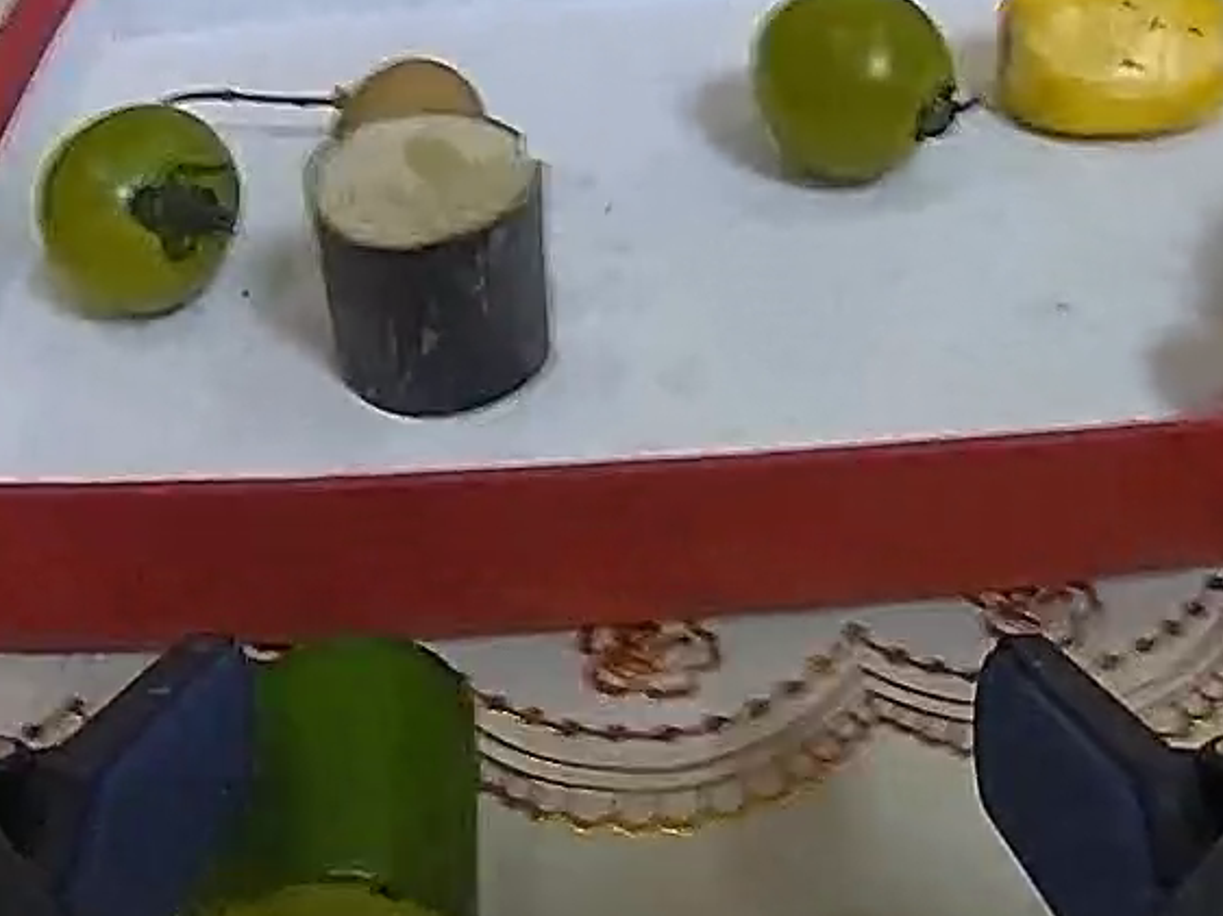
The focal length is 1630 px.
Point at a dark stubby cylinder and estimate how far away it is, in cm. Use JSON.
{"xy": [431, 207], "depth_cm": 22.9}
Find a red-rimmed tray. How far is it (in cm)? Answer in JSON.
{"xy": [952, 373], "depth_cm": 24.8}
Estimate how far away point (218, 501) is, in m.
0.19
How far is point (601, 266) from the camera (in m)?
0.27
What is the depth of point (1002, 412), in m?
0.24
